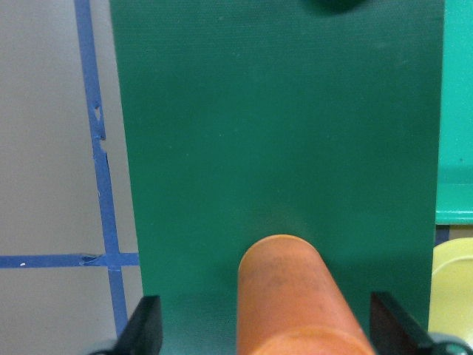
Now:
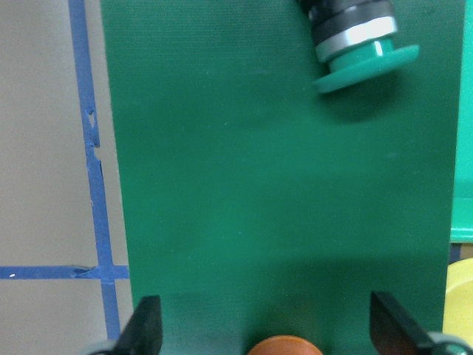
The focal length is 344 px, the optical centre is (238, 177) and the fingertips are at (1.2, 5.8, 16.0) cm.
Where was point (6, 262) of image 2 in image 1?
[16, 252]
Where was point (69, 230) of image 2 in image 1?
[76, 220]
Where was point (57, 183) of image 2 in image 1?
[64, 175]
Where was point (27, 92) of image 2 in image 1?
[35, 87]
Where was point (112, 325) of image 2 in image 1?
[119, 310]
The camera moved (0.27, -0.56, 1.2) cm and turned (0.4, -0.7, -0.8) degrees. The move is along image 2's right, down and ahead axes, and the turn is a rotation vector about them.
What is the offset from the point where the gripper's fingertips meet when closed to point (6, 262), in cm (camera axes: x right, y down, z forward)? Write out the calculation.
In image 1: (16, 252)
Lens distortion: small
Corrected for the turn = (16, 252) rotated by (-0.4, 0.7, 0.8) degrees = (21, 251)
Disparity in x = 21 - 6 = 15 px
Pixels from centre = 21 - 238 = -217 px
Depth = (focal length * move right - pixels from centre * move ahead) / disparity = (344 * 0.27 - (-217) * 1.2) / 15 = (92.88 - (-260.4)) / 15 = 353.28 / 15 = 23.6 cm
Right of the camera = (x - centre x) * depth / focal length = (6 - 238) * 23.6 / 344 = -15.9 cm
Down from the camera = (y - centre y) * depth / focal length = (262 - 177) * 23.6 / 344 = 5.8 cm
From the fingertips = (right, down, depth) - fingertips = (-15.9, 5.8, 23.6) - (1.2, 5.8, 16.0) = (-17.1, 0.0, 7.6) cm
Between the fingers? no
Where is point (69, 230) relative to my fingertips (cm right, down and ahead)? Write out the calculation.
In image 1: (76, 220)
Lens distortion: small, but the point shifts too little to triangulate reliably
Depth ≈ 23.6 cm
Right of the camera = (x - centre x) * depth / focal length = (69 - 238) * 23.6 / 344 = -11.6 cm
Down from the camera = (y - centre y) * depth / focal length = (230 - 177) * 23.6 / 344 = 3.6 cm
From the fingertips = (right, down, depth) - fingertips = (-11.6, 3.6, 23.6) - (1.2, 5.8, 16.0) = (-12.8, -2.2, 7.6) cm
Between the fingers? no
